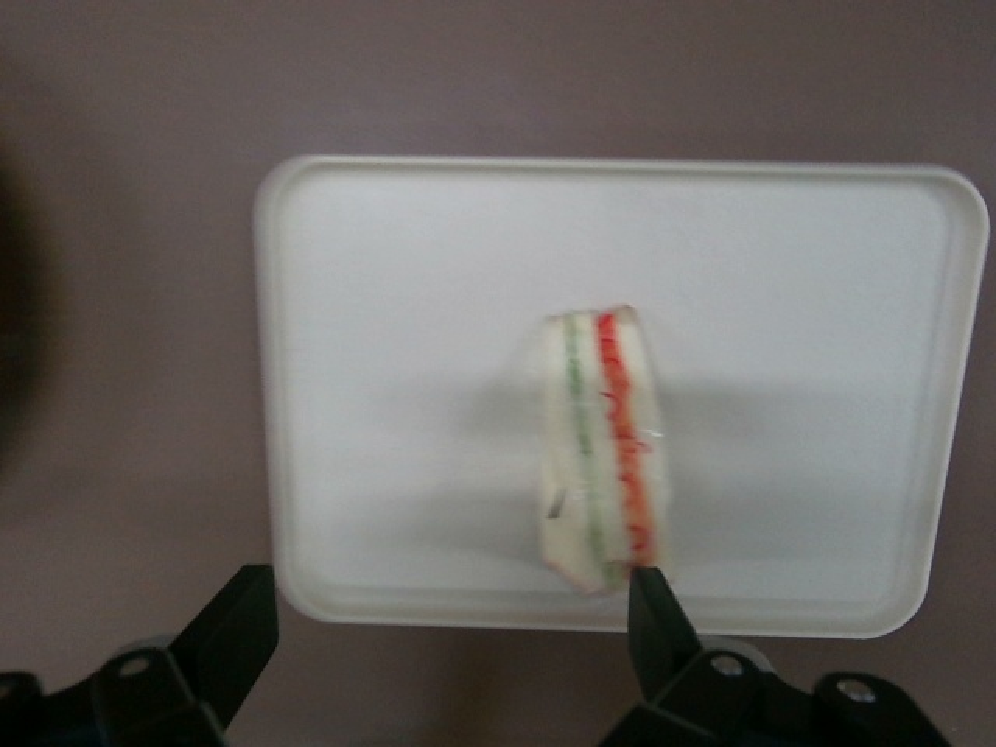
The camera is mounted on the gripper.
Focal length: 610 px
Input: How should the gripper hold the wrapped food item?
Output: Gently, without squashing it
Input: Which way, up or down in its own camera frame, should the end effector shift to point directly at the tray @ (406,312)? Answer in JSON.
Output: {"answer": "up"}
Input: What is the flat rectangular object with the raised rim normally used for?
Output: It is normally used for holding or carrying food and other items.
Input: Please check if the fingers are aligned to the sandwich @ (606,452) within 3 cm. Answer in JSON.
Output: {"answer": false}
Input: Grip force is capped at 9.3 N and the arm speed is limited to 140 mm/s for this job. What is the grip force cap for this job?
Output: 9.3 N
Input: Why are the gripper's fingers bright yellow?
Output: The gripper's fingers are actually black, not yellow.
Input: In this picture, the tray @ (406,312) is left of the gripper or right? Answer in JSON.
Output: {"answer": "left"}
